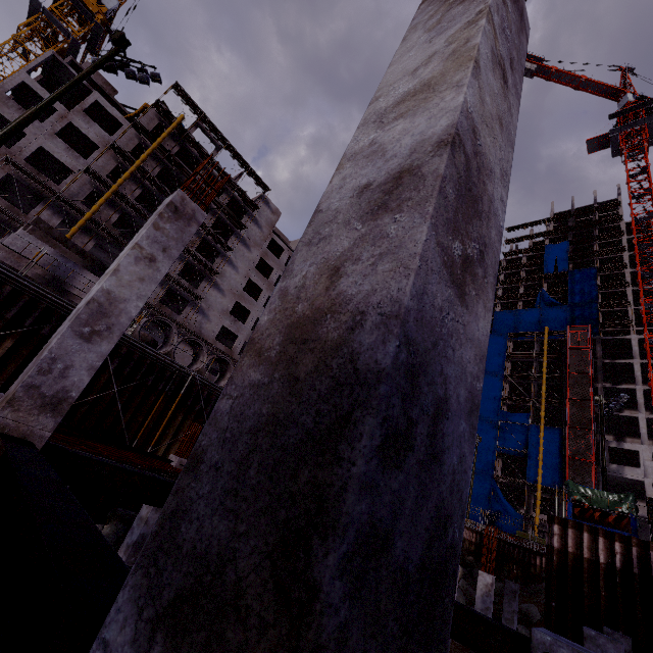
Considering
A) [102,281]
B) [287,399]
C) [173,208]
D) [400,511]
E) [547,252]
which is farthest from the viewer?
[547,252]

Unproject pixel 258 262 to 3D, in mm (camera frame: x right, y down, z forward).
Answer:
(-10495, -9863, 50500)

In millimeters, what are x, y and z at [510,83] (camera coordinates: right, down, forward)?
(1053, -1391, 1866)

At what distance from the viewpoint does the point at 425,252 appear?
0.91 m

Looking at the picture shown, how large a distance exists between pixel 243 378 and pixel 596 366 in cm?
6398

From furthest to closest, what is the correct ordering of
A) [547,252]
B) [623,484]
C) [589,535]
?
1. [547,252]
2. [623,484]
3. [589,535]

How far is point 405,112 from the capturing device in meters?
1.47

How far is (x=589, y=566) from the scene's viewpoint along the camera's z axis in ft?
43.0

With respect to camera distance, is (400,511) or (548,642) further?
(548,642)

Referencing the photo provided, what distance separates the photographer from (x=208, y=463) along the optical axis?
3.00 ft

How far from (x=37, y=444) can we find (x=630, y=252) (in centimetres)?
8580

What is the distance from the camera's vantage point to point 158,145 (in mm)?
35812

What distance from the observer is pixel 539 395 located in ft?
178

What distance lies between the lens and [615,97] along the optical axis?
6047 centimetres

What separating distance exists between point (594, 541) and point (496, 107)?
18.6 m

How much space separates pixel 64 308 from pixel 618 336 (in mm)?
71358

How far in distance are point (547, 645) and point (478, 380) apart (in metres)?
4.61

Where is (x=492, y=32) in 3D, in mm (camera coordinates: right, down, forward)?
(822, -1460, 1619)

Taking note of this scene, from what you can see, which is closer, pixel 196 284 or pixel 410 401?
pixel 410 401

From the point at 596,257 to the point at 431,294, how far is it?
7711 cm

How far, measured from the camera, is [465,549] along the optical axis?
122ft

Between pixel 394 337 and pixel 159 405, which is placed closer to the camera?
pixel 394 337

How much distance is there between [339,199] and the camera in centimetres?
138
